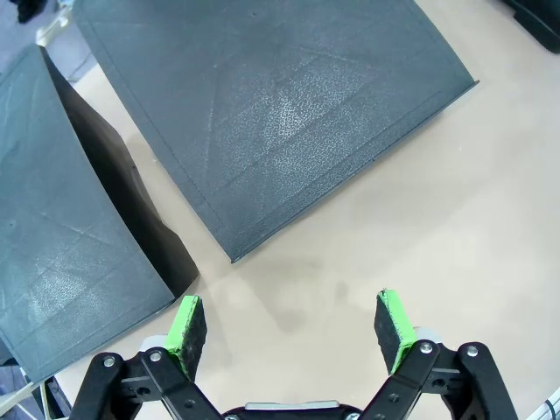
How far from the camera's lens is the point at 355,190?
0.811 feet

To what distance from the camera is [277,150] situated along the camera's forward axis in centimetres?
18.9

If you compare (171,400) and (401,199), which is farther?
(401,199)

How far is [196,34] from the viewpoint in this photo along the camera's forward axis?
0.181 meters

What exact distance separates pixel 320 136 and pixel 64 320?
0.776 ft

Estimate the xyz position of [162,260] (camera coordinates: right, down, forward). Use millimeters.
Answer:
(-83, 33, 213)

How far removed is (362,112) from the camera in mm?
187

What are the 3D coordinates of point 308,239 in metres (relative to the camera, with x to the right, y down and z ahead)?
(0.023, 0.020, 0.249)

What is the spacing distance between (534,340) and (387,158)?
8.79 inches

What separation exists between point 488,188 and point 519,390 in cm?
19.8

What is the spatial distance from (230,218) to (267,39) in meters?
0.117

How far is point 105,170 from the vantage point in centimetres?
20.5

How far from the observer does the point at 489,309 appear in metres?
0.218

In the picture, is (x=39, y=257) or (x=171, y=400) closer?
(x=171, y=400)

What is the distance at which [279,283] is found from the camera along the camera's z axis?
0.814 ft

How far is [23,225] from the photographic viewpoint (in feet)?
0.626

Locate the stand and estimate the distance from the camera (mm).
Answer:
(272, 115), 187 mm

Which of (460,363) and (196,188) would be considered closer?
(460,363)
